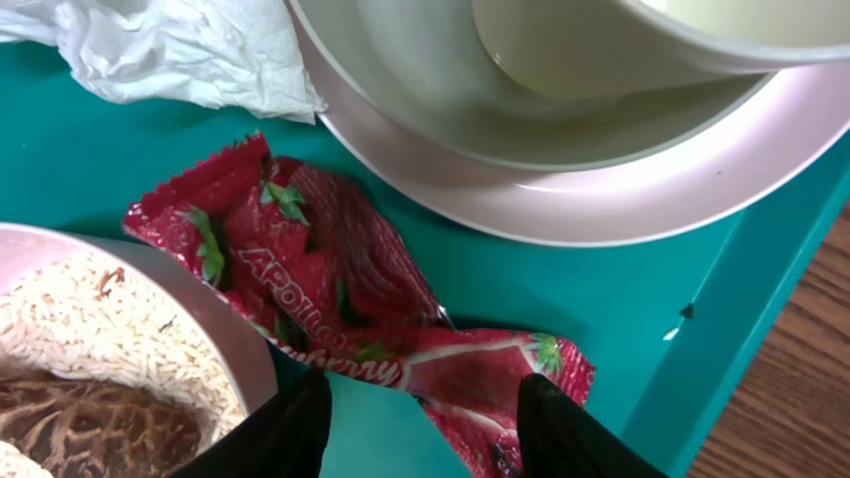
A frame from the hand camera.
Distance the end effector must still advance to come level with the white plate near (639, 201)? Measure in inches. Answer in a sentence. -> The axial distance from the jaws to the white plate near (639, 201) is 1.9 inches.
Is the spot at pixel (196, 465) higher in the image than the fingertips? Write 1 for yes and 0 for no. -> 0.
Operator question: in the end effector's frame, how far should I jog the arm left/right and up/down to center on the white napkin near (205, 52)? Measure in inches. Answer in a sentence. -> The in-plane displacement from the gripper axis to the white napkin near (205, 52) amounts to 2.0 inches left and 2.7 inches up.
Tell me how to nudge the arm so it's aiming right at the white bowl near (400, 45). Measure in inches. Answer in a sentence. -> To point right at the white bowl near (400, 45), I need to shift 0.3 inches left and 2.7 inches up.
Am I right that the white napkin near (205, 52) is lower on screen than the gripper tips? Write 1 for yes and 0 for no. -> 0.
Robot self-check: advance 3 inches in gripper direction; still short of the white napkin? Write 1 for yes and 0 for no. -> 0
